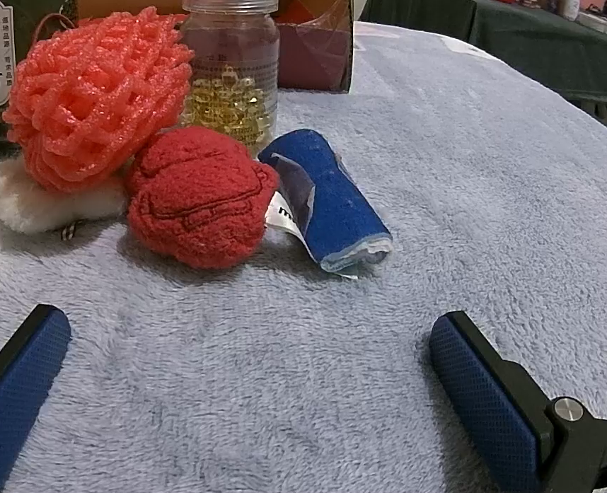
Q: Tell me the distance from the camera to the blue rolled cloth at (330, 199). Tell me briefly.
A: Roughly 13.7 cm from the viewpoint.
Q: Please compute the straight-line distance between the blue rolled cloth at (330, 199) and the red plush ball at (198, 199). Tell me briefly.
A: Roughly 4.3 cm in a straight line.
Q: I wonder if pixel (39, 19) is further away from the camera than pixel (235, 411). Answer yes or no.
A: yes
Q: Looking at this photo, would you say the coral loofah at (96, 99) is nearer to the camera than pixel (187, 6)? Answer yes or no.
A: yes
Q: Quick one: depth of pixel (584, 368)? Tell me briefly.
A: 10.9 cm.
Q: Out of pixel (147, 234) and pixel (506, 206), which one is the farther away? Answer in a sentence.
A: Pixel (506, 206) is more distant.
Q: The red plush ball at (198, 199) vs pixel (538, 276), which is nearer the lens? Tell me briefly.
A: Looks like the red plush ball at (198, 199).
